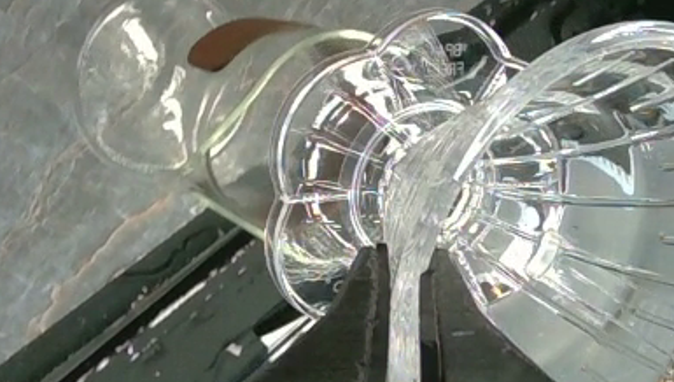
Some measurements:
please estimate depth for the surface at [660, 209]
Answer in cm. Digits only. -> 18.4
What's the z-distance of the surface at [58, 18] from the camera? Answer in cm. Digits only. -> 30.7
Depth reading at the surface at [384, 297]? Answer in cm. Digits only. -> 10.9
